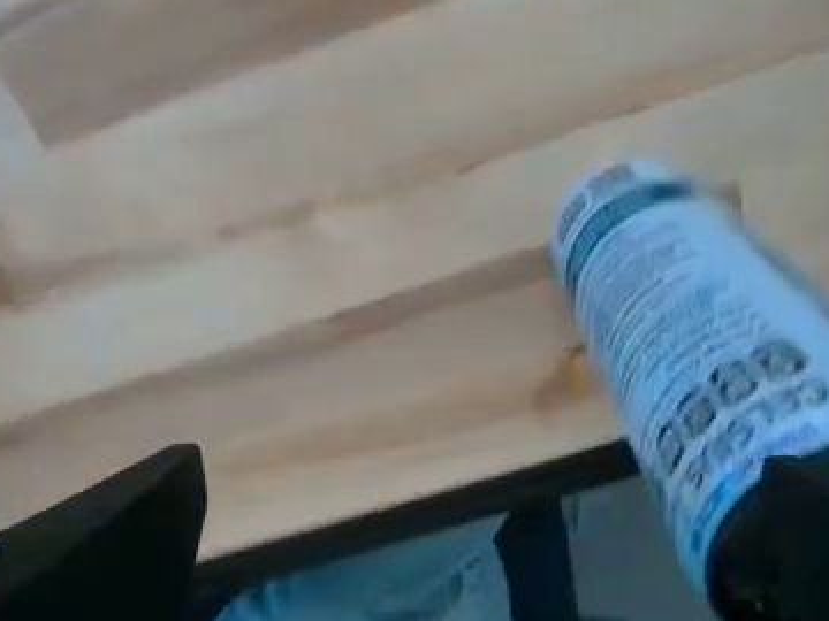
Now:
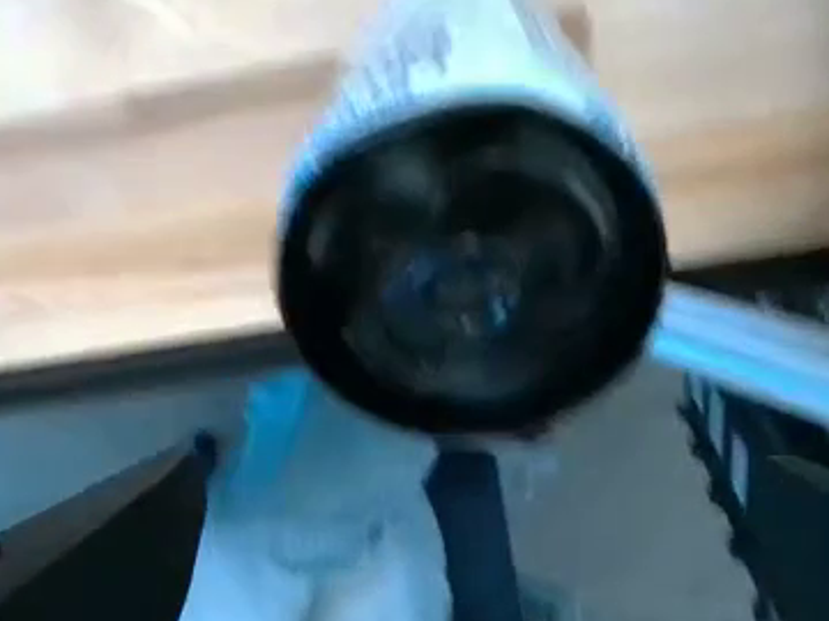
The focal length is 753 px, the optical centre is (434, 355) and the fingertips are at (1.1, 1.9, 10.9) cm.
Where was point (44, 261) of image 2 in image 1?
[257, 458]
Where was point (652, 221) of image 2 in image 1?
out of view
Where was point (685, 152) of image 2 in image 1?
out of view
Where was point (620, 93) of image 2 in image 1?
[783, 248]
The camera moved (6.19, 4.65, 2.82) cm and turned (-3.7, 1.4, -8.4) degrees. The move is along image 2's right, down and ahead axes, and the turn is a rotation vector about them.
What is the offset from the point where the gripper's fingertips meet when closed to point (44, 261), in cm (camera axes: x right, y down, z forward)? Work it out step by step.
In image 1: (257, 458)
Lens distortion: small
Without the rotation = (257, 458) rotated by (3.7, -1.4, 8.4) degrees = (229, 381)
Shift in x = 229 - 44 = 185 px
Pixels from centre = 229 - 434 = -205 px
Depth = (focal length · move right - pixels from centre · move ahead) / shift = (753 · 6.19 - (-205) · 2.82) / 185 = (4661.07 - (-578.1)) / 185 = 5239.17 / 185 = 28.3 cm
Right of the camera ≈ -14.8 cm
Down from the camera ≈ -3.6 cm
From the fingertips = (right, down, depth) - fingertips = (-14.8, -3.6, 28.3) - (1.1, 1.9, 10.9) = (-15.9, -5.5, 17.4) cm
Would closing now pinch that exact spot? no
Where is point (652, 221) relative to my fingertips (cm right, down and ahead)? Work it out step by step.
In image 1: out of view, so can't triangulate
Estimated depth ≈ 10.1 cm
Right of the camera = (x - centre x) · depth / focal length = (652 - 434) · 10.1 / 753 = 2.9 cm
Down from the camera = (y - centre y) · depth / focal length = (221 - 355) · 10.1 / 753 = -1.8 cm
From the fingertips = (right, down, depth) - fingertips = (2.9, -1.8, 10.1) - (1.1, 1.9, 10.9) = (1.8, -3.7, -0.8) cm
Would closing now pinch that exact spot? no
